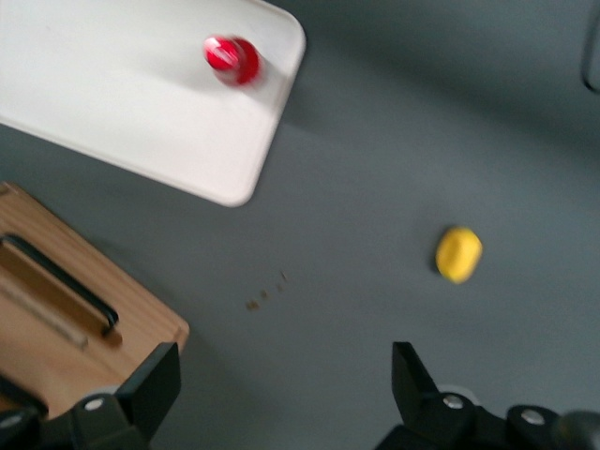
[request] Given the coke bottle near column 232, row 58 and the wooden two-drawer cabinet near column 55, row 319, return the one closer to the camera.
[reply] coke bottle
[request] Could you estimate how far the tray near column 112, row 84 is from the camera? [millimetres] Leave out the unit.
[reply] 479
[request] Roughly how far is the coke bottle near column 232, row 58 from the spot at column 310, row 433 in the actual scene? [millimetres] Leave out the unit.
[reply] 652
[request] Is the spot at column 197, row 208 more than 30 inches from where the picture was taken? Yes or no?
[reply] no
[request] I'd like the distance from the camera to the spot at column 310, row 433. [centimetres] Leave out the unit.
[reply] 67.7
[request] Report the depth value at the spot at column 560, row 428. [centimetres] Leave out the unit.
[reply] 8.6
